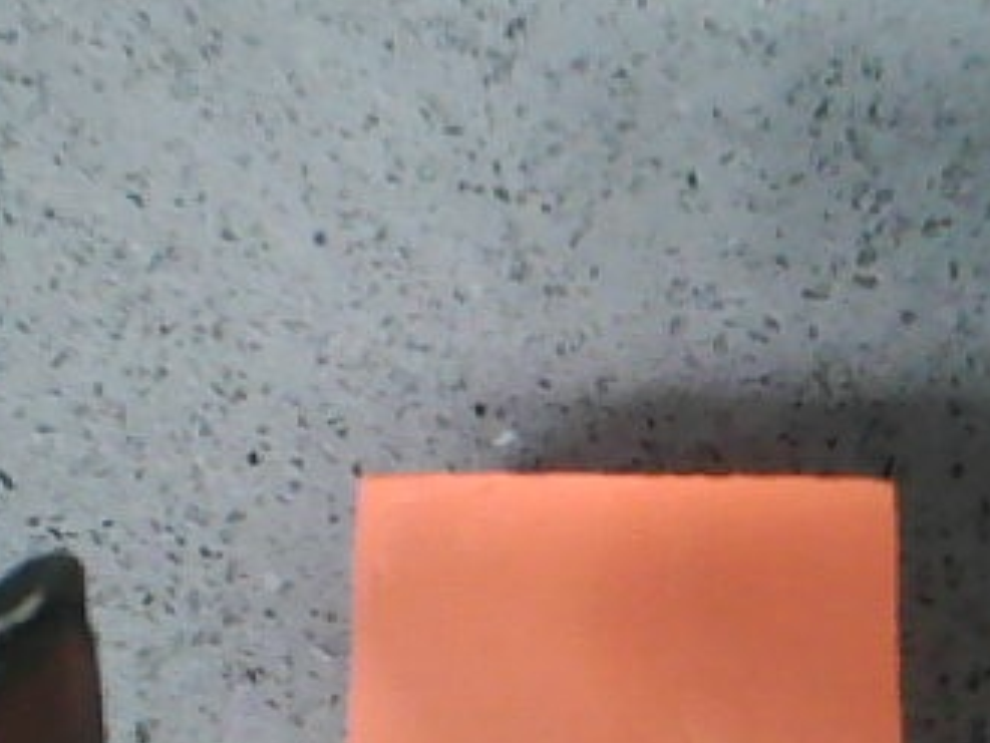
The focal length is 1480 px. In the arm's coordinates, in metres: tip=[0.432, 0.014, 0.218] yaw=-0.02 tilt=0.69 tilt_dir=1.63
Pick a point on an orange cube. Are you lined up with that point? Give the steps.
Orange cube: at (627, 741)
Spot straight below the gripper: (636, 683)
Error right in the picture ≈ -0.002 m
Error up in the picture ≈ -0.006 m
Picture right, in the arm's axes = (cos(yaw), sin(yaw)) = (cos(-0.02), sin(-0.02)) = (1.000, -0.020)
Picture up, in the arm's axes = (-sin(yaw), cos(yaw)) = (0.020, 1.000)
Move = error right · picture right + error up · picture up = -0.002 · (1.000, -0.020) + (-0.006) · (0.020, 1.000) = (-0.002, -0.006) m
New position = tip + move = (0.432, 0.014) + (-0.002, -0.006) = (0.430, 0.008) m
Length of the move = √((-0.002)² + (-0.006)²) = 0.006 m
Lined up (within 0.02 m)? 0.006 < 0.02, so yes
